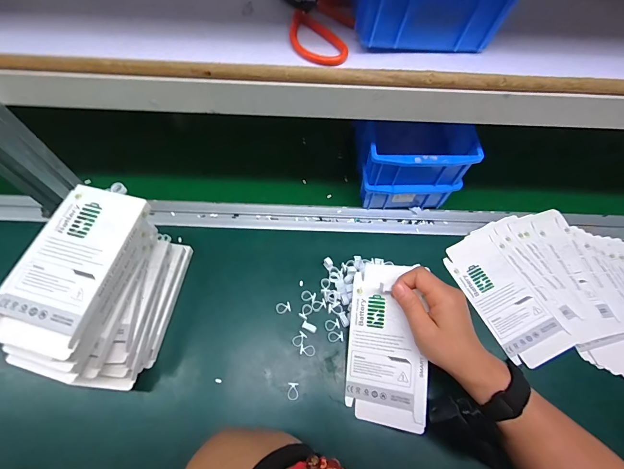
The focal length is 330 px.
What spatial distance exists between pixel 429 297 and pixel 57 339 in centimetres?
34.4

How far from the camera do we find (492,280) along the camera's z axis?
17.47 inches

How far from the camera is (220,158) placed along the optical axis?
661 millimetres

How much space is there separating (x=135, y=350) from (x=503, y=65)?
23.50 inches

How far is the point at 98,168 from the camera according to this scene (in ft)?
1.733

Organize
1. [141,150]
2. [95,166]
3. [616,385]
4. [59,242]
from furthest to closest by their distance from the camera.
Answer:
[141,150], [95,166], [616,385], [59,242]

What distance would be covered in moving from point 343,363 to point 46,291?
30.9 centimetres

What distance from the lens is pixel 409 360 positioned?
36.3cm

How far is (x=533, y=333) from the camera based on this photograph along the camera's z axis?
413 millimetres

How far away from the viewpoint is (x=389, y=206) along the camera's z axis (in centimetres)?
49.4

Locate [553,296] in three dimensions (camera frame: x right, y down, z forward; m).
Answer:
(0.309, 0.080, 0.426)

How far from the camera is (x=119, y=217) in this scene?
1.042 feet

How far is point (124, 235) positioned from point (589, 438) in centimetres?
49.0

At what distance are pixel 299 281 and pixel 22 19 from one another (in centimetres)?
50.6

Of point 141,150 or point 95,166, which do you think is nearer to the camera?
point 95,166

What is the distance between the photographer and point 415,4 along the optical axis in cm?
26.6

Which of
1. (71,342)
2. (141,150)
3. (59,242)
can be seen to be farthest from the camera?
(141,150)

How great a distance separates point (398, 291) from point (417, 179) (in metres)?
0.160

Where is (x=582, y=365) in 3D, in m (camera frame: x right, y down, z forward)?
(0.334, 0.161, 0.410)

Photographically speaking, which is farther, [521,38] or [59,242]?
[521,38]

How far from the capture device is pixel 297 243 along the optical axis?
46.8 centimetres

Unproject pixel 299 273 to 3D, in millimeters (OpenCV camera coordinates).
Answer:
(-16, 53, 447)

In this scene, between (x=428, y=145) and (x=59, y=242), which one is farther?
(x=428, y=145)
